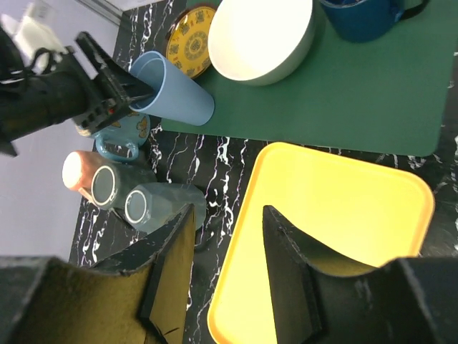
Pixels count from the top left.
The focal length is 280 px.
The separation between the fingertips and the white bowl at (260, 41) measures thirty-five centimetres.
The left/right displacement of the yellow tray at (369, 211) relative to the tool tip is sixteen centimetres right.
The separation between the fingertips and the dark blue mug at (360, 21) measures twenty-nine centimetres.
